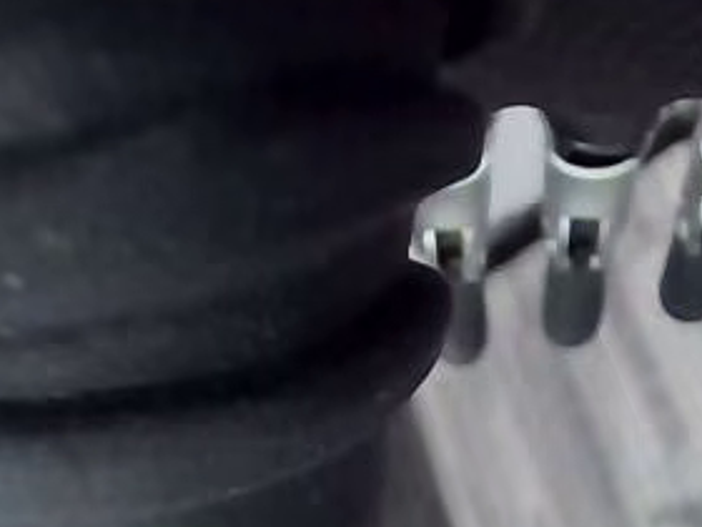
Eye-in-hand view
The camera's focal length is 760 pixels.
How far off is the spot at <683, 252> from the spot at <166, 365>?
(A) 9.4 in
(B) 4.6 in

B

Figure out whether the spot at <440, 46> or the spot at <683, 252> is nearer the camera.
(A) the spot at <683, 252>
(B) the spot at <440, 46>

B

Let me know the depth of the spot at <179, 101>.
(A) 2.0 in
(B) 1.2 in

A

